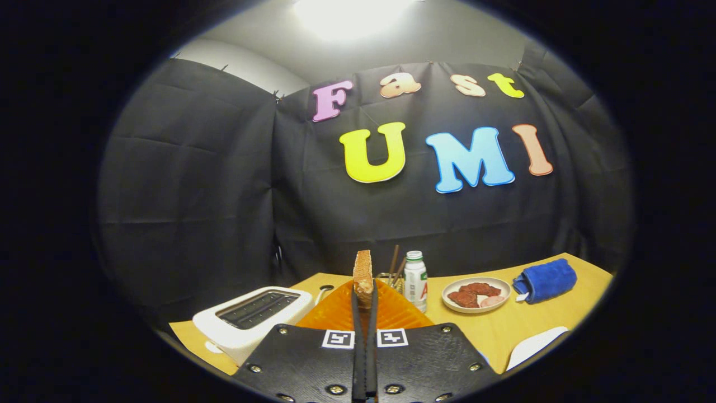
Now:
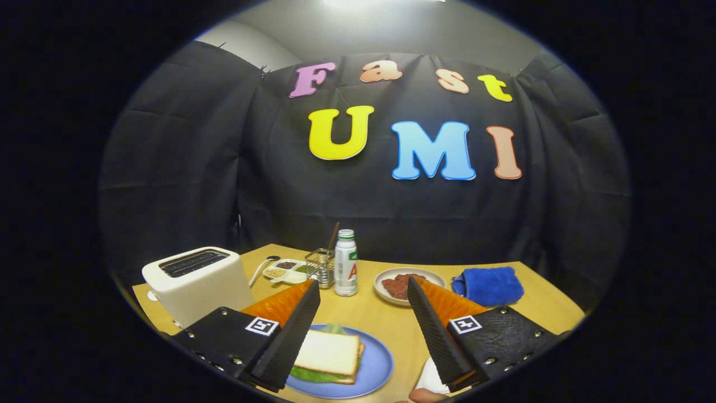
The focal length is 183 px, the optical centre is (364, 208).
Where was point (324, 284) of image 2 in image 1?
hidden
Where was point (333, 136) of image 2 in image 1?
[370, 158]
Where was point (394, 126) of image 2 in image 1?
[428, 140]
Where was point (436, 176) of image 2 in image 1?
[479, 184]
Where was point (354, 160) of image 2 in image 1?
[396, 179]
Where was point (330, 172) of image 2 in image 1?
[373, 194]
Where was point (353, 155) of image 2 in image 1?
[394, 175]
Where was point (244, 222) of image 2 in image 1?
[285, 254]
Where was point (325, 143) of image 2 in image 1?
[363, 166]
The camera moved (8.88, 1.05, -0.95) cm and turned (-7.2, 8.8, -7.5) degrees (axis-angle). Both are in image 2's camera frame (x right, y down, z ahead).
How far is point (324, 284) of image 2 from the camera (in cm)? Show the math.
Match in image 1: hidden, so can't triangulate
Depth by eye ≈ 45.7 cm
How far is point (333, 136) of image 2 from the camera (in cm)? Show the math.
Match in image 1: (370, 158)
Lens distortion: too large to triangulate
Depth by eye ≈ 80.1 cm
